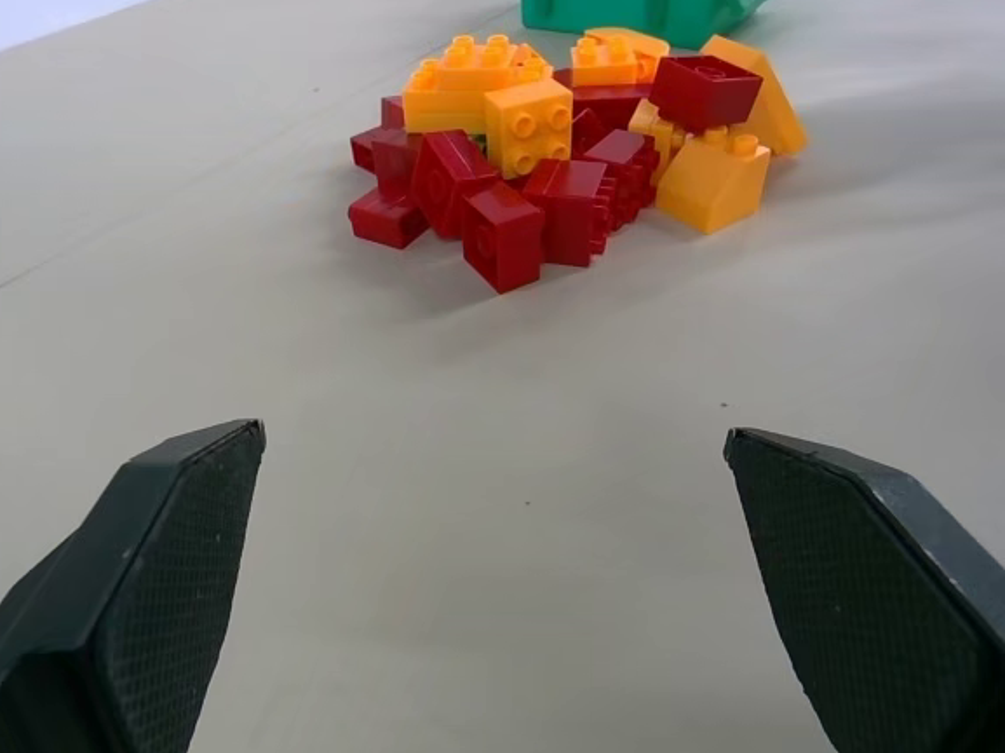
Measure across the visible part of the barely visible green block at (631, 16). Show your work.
Real span: about 14.6 cm
Edge pixels: (523, 16), (746, 16)
Apparent span = 746 - 523 = 223 px
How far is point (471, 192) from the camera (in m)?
0.242
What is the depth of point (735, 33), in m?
0.435
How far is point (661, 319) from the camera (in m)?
0.229
